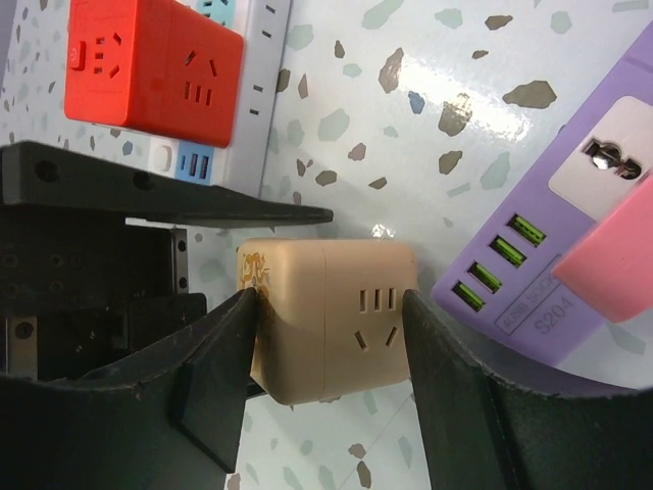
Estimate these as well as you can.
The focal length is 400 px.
If the white power strip @ (261, 19) were moved to exactly where the purple power strip @ (534, 315) is, would it look smaller in the photo? no
In a frame centered on the purple power strip @ (534, 315) with image x pointing right, is the x coordinate of the white power strip @ (261, 19) negative or positive? negative
Which of the purple power strip @ (534, 315) or the red adapter @ (155, 66) would a right-to-left scan of the image pass over first? the purple power strip
Should a stitched panorama frame go on the right or left edge to reveal more space on the side of the gripper opposite the red adapter @ (155, 66)? right
Cropping slivers off the image's upper edge, which object is lost sooner, the red adapter @ (155, 66) or the beige cube adapter @ (330, 341)? the red adapter
